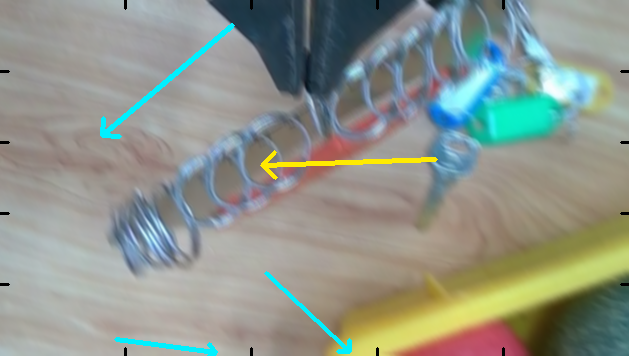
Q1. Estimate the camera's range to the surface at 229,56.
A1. 27.2 cm or so.

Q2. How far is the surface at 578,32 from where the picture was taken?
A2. Somewhere near 28.9 cm.

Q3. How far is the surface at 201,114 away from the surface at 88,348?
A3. roughly 13.3 cm

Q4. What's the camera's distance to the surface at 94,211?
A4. Roughly 27.8 cm from the viewpoint.

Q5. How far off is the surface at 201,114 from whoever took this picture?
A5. Looks like 27.6 cm.

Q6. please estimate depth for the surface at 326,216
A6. I'd estimate 29.1 cm.

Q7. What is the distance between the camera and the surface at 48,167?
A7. It's 27.2 cm away.

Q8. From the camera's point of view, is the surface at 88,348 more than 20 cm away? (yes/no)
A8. yes

